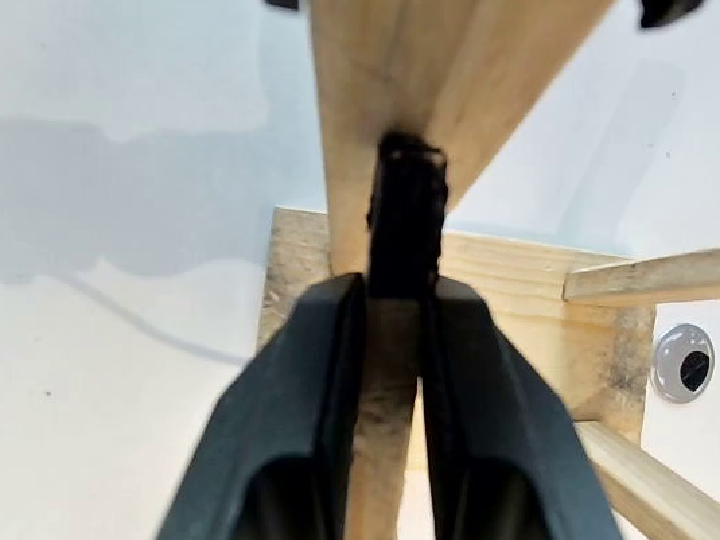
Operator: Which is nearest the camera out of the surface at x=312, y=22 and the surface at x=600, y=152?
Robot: surface at x=312, y=22
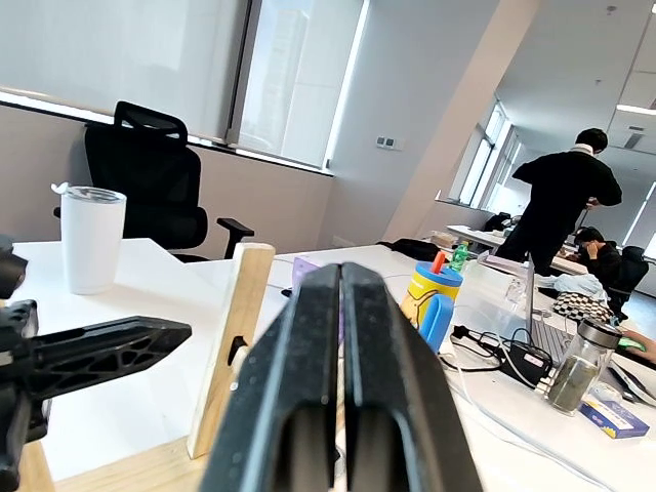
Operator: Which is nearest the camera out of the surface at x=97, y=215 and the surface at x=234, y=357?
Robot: surface at x=234, y=357
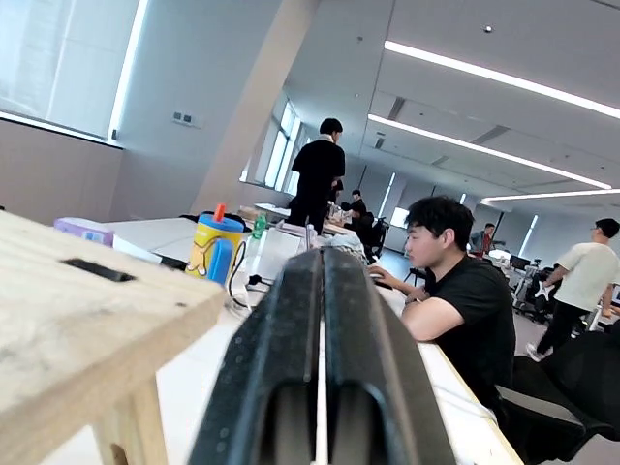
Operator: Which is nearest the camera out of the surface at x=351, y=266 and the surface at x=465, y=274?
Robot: surface at x=351, y=266
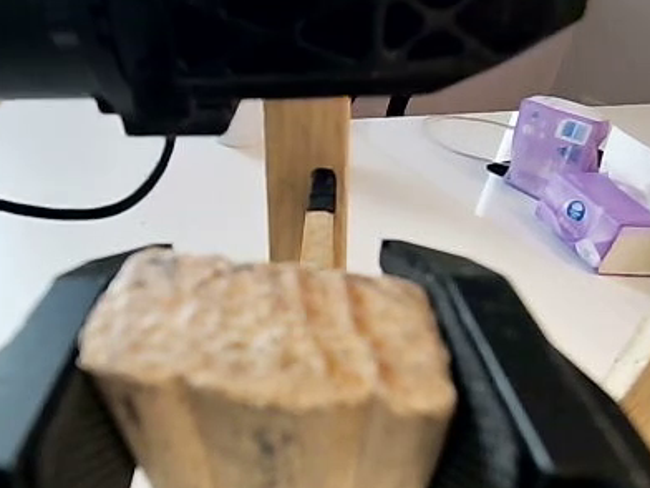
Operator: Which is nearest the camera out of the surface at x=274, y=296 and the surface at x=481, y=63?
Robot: surface at x=274, y=296
